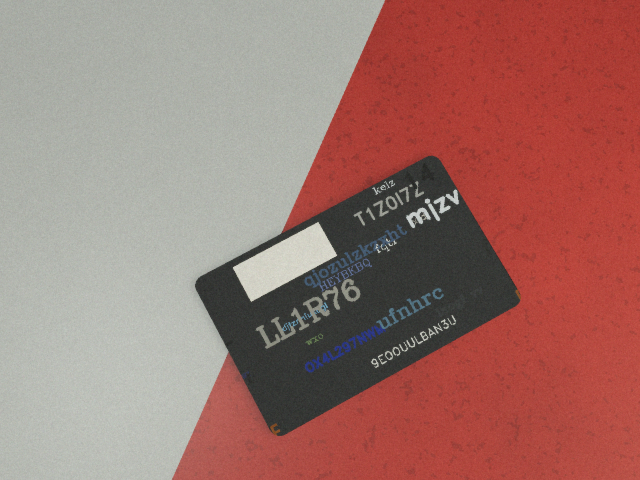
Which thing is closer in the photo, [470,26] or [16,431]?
[16,431]

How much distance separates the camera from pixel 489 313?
11.37 inches

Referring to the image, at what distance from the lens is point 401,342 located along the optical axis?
0.940 ft

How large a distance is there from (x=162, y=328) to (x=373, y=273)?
0.066 m

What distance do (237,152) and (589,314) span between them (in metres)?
0.120

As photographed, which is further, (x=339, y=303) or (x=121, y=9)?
(x=121, y=9)

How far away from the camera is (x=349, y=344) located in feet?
0.939

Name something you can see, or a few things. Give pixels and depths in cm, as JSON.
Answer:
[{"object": "card", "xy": [356, 294], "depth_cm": 29.0}]

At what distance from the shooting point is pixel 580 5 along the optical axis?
313 millimetres

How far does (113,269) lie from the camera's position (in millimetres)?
291

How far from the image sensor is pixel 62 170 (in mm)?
298

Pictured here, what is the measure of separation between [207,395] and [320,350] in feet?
0.118

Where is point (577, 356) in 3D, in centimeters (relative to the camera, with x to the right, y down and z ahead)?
(7.8, 3.5, 28.8)

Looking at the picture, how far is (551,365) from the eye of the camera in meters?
0.287

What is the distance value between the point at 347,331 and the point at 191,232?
5.7 centimetres

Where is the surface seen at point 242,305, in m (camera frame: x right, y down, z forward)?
(-0.023, 0.020, 0.289)

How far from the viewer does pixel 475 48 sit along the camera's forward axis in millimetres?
309

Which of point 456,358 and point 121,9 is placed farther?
point 121,9
